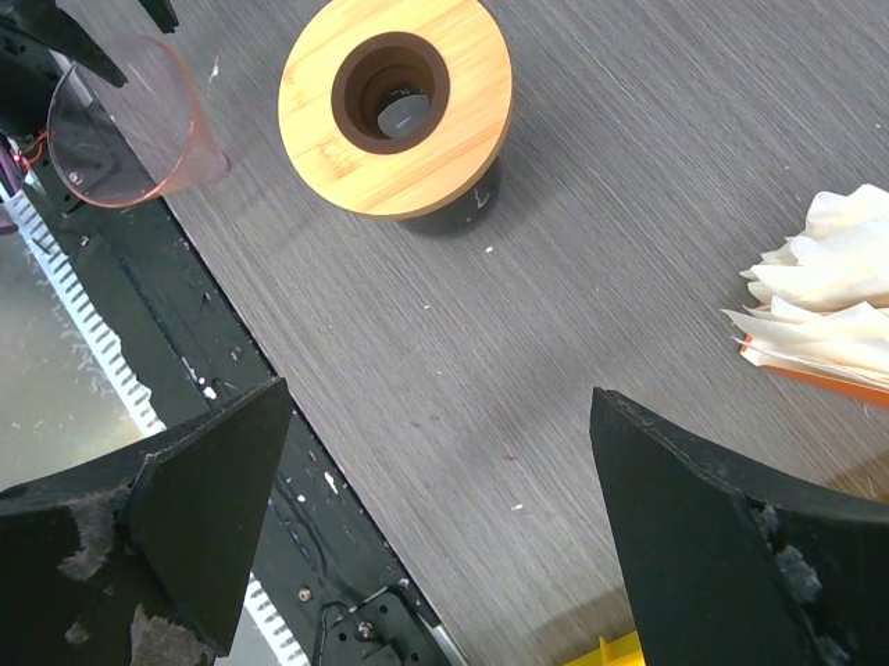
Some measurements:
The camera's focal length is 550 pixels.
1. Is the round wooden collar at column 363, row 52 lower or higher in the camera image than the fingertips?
higher
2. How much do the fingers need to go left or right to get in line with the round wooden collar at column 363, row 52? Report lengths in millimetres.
40 mm to the left
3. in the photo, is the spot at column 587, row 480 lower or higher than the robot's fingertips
lower
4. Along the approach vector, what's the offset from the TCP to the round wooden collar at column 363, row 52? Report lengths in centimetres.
20 cm
